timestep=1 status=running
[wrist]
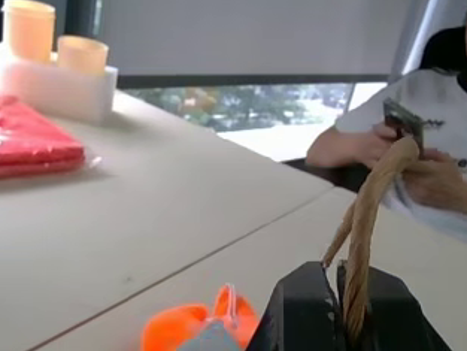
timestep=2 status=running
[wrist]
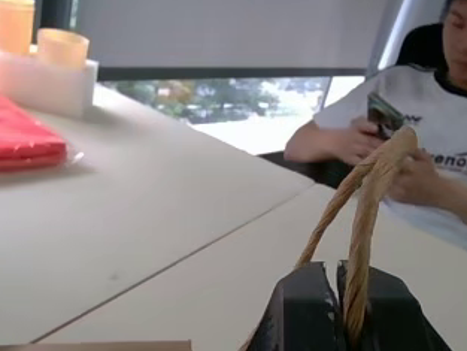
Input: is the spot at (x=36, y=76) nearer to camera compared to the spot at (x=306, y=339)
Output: nope
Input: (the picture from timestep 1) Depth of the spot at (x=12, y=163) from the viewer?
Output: ~54.8 centimeters
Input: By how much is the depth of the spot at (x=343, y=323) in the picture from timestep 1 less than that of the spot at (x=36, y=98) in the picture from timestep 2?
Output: 63.7 centimeters
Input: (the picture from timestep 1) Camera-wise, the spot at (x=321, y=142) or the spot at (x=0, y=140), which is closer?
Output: the spot at (x=0, y=140)
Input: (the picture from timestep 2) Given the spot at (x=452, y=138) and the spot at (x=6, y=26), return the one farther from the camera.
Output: the spot at (x=452, y=138)
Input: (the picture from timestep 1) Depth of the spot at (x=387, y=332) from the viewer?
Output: ~6.8 centimeters
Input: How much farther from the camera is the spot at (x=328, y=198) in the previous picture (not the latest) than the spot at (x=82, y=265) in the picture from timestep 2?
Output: 26.0 centimeters
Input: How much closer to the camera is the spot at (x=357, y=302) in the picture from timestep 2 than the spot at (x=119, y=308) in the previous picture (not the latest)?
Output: 32.9 centimeters
